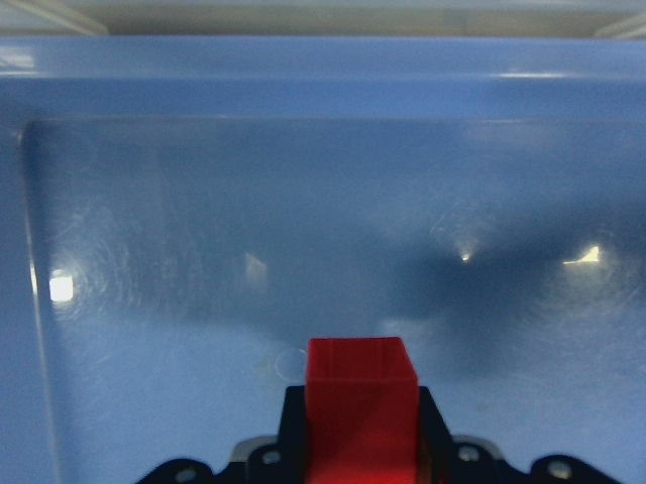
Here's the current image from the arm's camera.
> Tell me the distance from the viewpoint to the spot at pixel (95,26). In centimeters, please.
18.4 centimeters
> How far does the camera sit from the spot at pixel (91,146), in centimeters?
19.2 centimeters
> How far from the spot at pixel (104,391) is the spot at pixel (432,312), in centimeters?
15.2 centimeters
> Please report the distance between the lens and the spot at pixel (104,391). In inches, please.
8.3 inches
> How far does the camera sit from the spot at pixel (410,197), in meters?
0.199 meters
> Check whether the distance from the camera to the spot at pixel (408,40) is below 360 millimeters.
yes
